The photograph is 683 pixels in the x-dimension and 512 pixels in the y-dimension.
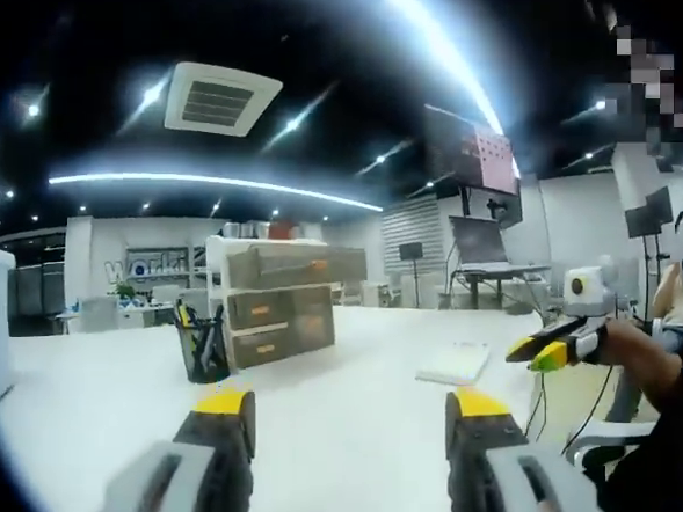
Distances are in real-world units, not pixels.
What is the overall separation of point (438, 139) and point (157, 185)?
449.4 centimetres

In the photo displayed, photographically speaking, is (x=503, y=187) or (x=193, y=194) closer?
(x=503, y=187)

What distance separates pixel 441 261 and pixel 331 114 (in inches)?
145.45

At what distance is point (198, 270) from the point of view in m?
4.376

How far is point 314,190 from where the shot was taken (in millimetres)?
4680

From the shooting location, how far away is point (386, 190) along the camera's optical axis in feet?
16.300

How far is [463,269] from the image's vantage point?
865 millimetres

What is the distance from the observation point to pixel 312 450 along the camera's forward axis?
0.544ft

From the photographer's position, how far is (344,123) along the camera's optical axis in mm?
2772

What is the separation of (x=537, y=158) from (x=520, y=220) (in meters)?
3.117

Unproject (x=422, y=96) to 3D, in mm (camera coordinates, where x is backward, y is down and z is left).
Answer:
(-2239, -1839, -889)

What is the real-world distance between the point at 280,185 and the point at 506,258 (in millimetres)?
3837

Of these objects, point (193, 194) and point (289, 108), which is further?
point (193, 194)

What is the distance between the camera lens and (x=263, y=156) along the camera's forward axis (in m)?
3.317

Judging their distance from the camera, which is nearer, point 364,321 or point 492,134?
point 364,321

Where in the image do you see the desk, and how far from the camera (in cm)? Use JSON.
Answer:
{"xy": [357, 412], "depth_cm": 23.1}

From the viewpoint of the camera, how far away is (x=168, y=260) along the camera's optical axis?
13.423 feet

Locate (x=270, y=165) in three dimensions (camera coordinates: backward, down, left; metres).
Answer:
(-3.563, -1.447, 1.115)

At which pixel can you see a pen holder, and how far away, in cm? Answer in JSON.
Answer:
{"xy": [201, 345], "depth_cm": 32.9}
